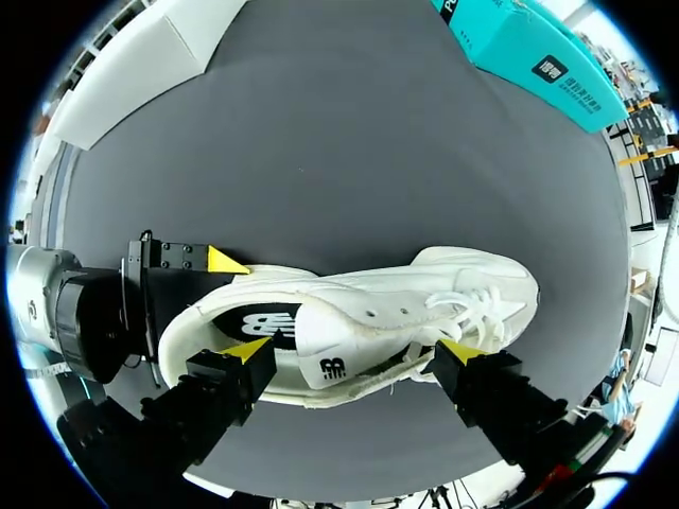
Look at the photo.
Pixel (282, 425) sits 19.1 cm from the camera.
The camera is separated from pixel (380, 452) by 20.1 cm.
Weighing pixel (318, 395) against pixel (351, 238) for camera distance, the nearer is pixel (318, 395).
